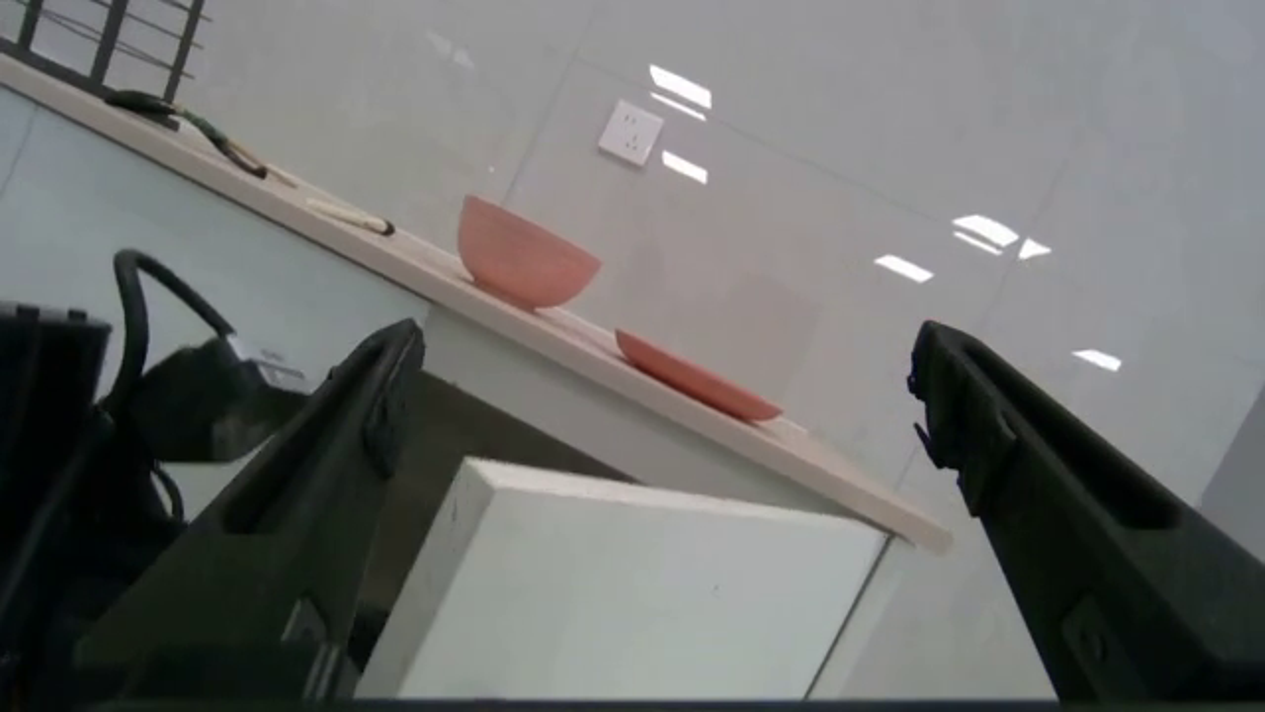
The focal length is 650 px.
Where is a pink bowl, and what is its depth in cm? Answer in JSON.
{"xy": [528, 267], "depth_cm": 57.2}
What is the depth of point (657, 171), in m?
1.075
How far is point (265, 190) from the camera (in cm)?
50.6
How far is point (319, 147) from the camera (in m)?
1.151
